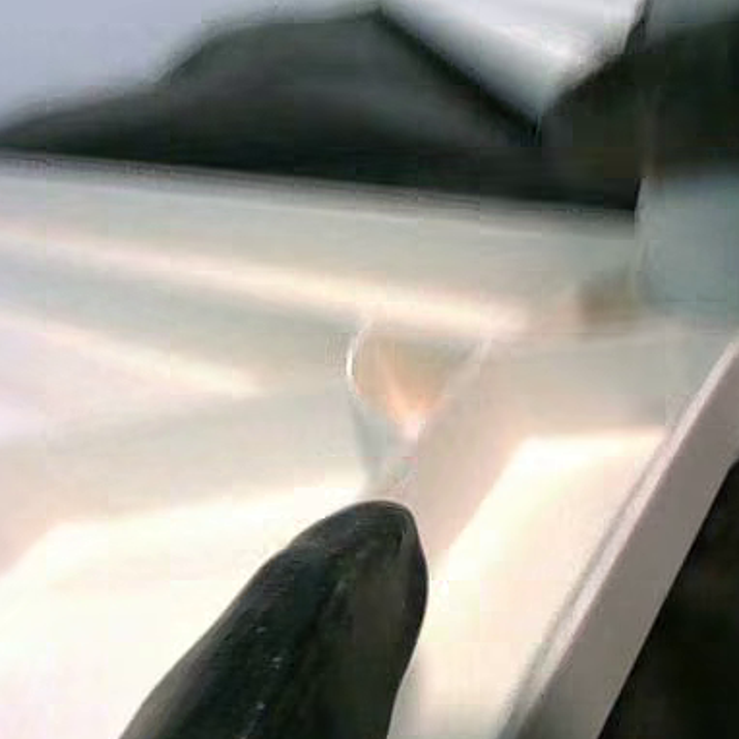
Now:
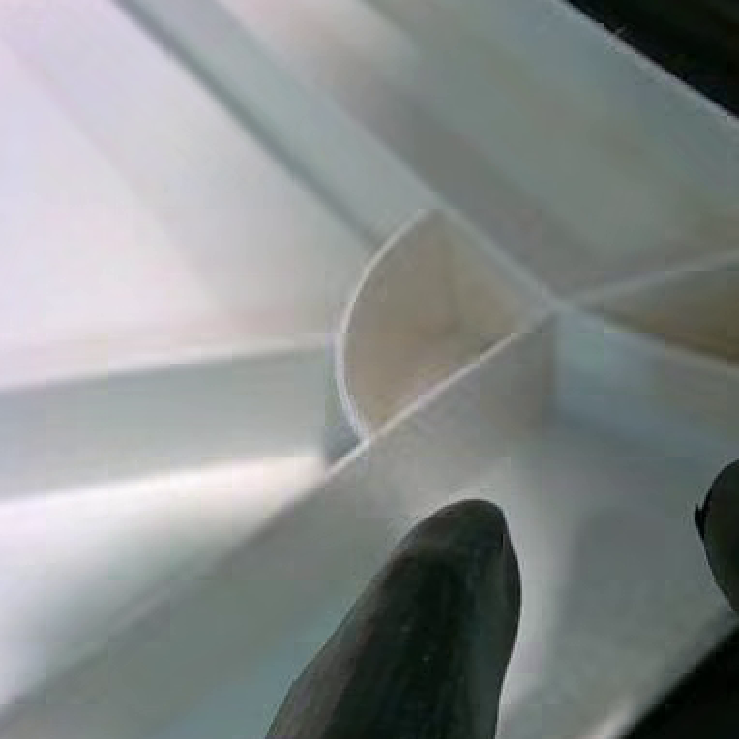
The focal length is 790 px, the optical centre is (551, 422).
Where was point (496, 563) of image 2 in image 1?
on the gripper
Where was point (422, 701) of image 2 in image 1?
on the gripper
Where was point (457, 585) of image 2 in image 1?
on the gripper
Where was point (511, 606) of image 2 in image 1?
on the gripper
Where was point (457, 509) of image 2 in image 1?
on the gripper
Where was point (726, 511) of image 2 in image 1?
on the gripper
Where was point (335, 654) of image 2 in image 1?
on the gripper
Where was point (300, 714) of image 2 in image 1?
on the gripper
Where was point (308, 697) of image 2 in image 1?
on the gripper
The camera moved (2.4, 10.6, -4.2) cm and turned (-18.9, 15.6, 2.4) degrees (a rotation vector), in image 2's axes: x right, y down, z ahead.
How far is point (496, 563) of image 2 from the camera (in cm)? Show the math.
Same point in image 1: it moves with the camera, so can't triangulate
Estimated depth ≈ 8.4 cm
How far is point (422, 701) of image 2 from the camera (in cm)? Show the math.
Same point in image 1: it moves with the camera, so can't triangulate
Estimated depth ≈ 6.2 cm
